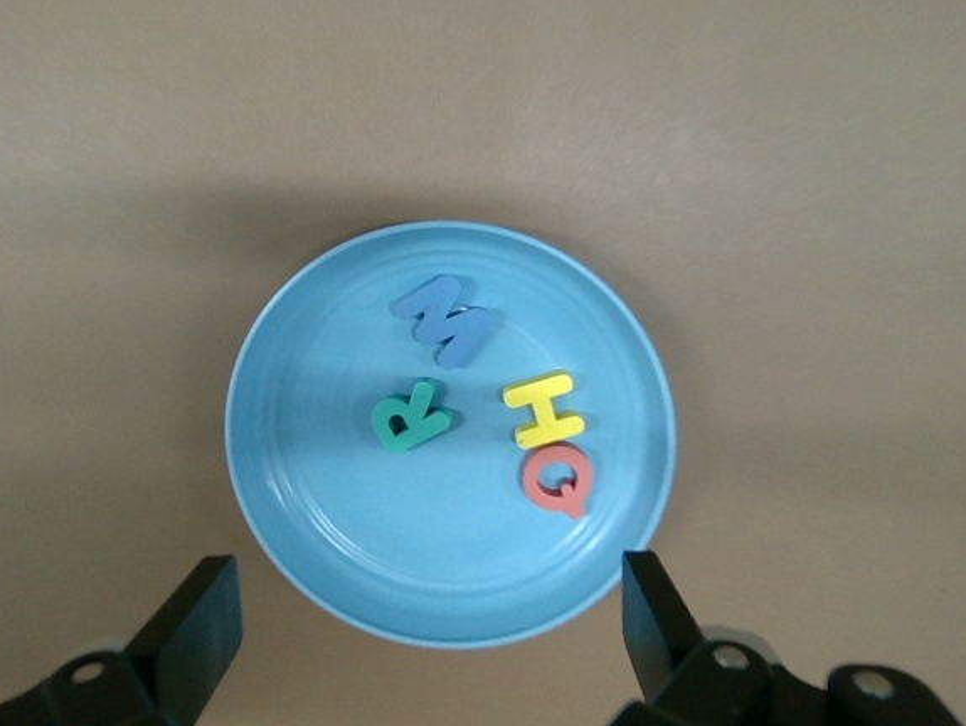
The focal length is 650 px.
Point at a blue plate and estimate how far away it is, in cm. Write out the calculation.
Pixel: (424, 544)
Endpoints: (226, 435), (674, 435)
Span in pixels = 674 - 226 = 448 px
Physical span ~ 19.5 cm
Distance from the camera = focal length * physical span / span in pixels = 650 * 19.5 / 448 = 28.3 cm
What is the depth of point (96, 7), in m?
0.282
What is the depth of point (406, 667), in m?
0.332
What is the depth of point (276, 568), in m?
0.326
